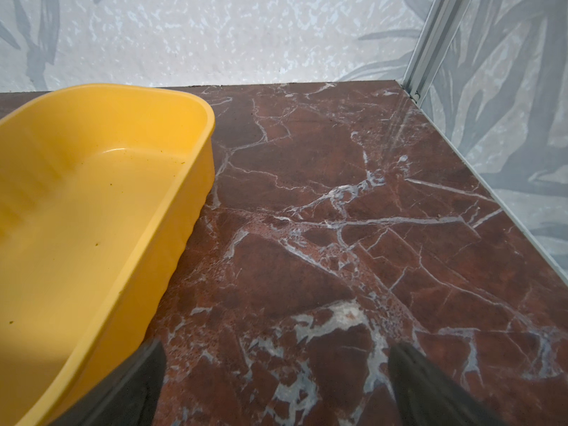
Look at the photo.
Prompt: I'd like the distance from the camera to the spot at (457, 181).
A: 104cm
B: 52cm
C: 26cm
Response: C

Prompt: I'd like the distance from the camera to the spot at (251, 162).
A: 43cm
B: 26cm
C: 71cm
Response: B

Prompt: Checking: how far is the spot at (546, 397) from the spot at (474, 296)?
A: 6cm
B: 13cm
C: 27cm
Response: A

